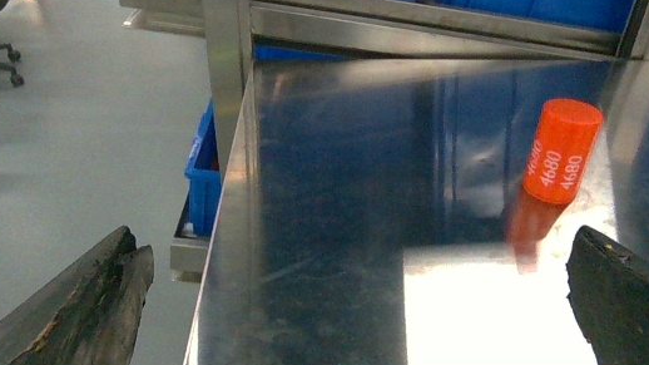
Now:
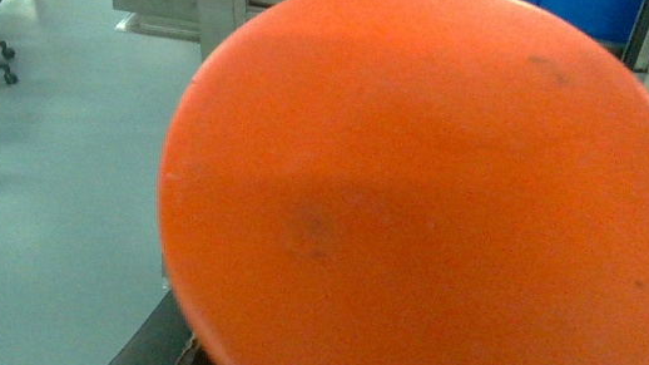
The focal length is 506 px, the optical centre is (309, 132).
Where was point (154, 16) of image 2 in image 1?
[160, 13]
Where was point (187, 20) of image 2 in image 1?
[192, 16]
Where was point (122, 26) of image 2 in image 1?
[128, 23]
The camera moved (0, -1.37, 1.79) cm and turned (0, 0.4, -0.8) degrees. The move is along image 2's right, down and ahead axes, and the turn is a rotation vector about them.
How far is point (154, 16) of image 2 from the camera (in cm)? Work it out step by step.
Match in image 1: (160, 13)
Lens distortion: small
With the camera's turn undone = (160, 13) rotated by (0, -0.4, 0.8) degrees = (158, 11)
Parallax in y = 11 - 16 = -5 px, too small to triangulate
Estimated depth ~ 74.5 cm
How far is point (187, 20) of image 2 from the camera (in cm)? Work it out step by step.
Match in image 1: (192, 16)
Lens distortion: small
With the camera's turn undone = (192, 16) rotated by (0, -0.4, 0.8) degrees = (190, 14)
Parallax in y = 14 - 20 = -6 px, too small to triangulate
Estimated depth ~ 72.8 cm
